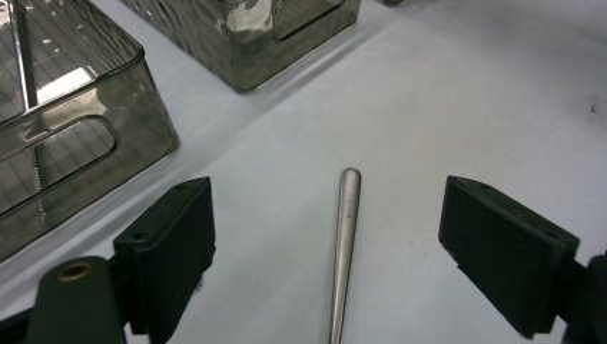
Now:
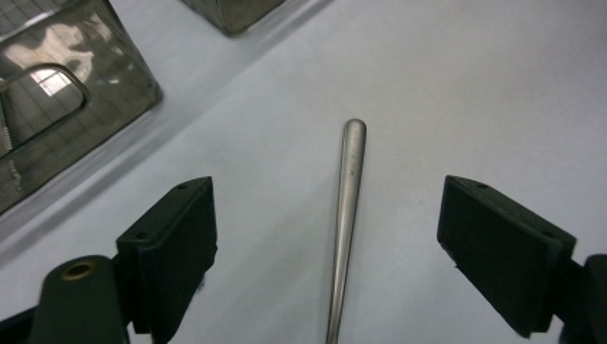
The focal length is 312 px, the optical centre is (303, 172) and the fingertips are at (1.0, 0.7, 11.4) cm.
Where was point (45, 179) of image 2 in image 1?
[67, 216]
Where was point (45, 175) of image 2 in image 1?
[67, 212]
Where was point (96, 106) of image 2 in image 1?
[121, 152]
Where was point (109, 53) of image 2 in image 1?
[140, 109]
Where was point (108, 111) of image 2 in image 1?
[130, 156]
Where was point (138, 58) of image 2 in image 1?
[163, 112]
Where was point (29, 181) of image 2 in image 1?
[52, 217]
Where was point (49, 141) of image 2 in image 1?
[75, 181]
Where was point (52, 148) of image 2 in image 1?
[76, 188]
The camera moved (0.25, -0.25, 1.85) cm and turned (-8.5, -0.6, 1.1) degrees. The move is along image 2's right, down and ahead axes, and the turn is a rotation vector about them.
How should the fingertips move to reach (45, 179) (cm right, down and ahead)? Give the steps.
Same point in image 1: (67, 216)
Lens distortion: small
Corrected for the turn = (67, 216) rotated by (8.5, 0.6, -1.1) degrees = (75, 174)
Shift in x = 75 − 45 = 30 px
Pixels from centre = 75 − 303 = -228 px
Depth = (focal length × move right − pixels from centre × move ahead) / shift = (312 × 0.25 − (-228) × 1.85) / 30 = (78 − (-421.8)) / 30 = 499.8 / 30 = 16.7 cm
Right of the camera ≈ -14.0 cm
Down from the camera ≈ 0.4 cm
From the fingertips = (right, down, depth) − fingertips = (-14.0, 0.4, 16.7) − (1.0, 0.7, 11.4) = (-15.0, -0.3, 5.3) cm
Is that point where the fingertips would close? no
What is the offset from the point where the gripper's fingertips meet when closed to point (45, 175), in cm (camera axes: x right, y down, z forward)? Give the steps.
Same point in image 1: (67, 212)
Lens distortion: small
Corrected for the turn = (67, 212) rotated by (8.5, 0.6, -1.1) degrees = (75, 170)
Shift in x = 75 − 45 = 30 px
Pixels from centre = 75 − 303 = -228 px
Depth = (focal length × move right − pixels from centre × move ahead) / shift = (312 × 0.25 − (-228) × 1.85) / 30 = (78 − (-421.8)) / 30 = 499.8 / 30 = 16.7 cm
Right of the camera ≈ -14.0 cm
Down from the camera ≈ 0.2 cm
From the fingertips = (right, down, depth) − fingertips = (-14.0, 0.2, 16.7) − (1.0, 0.7, 11.4) = (-15.0, -0.5, 5.3) cm
Is that point where the fingertips would close? no
